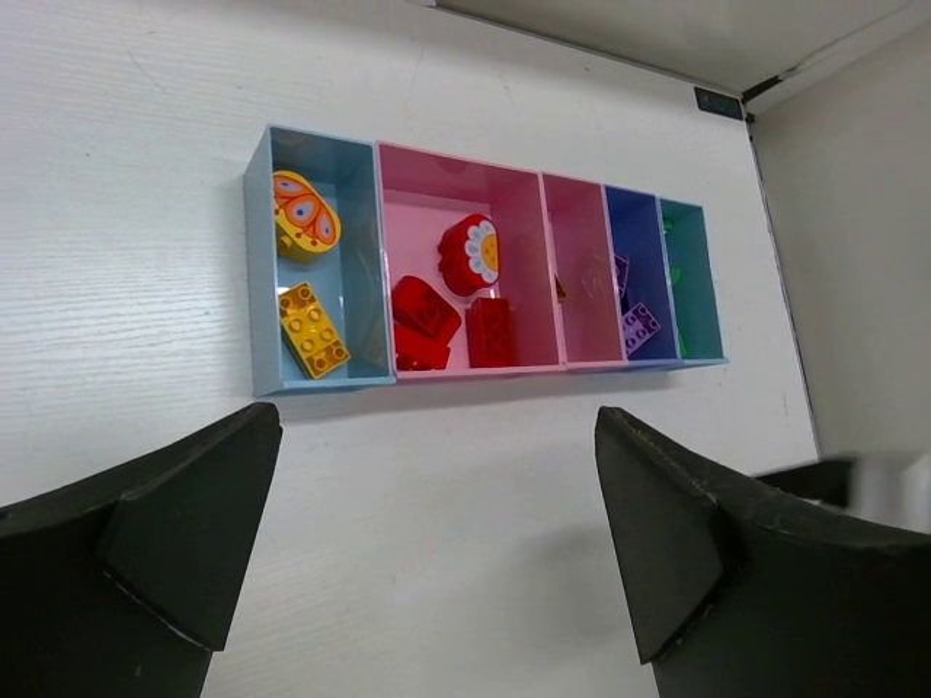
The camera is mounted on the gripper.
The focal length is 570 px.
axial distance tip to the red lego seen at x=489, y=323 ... 0.246 metres
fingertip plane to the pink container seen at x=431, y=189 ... 0.334 metres
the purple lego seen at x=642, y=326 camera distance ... 0.544 metres
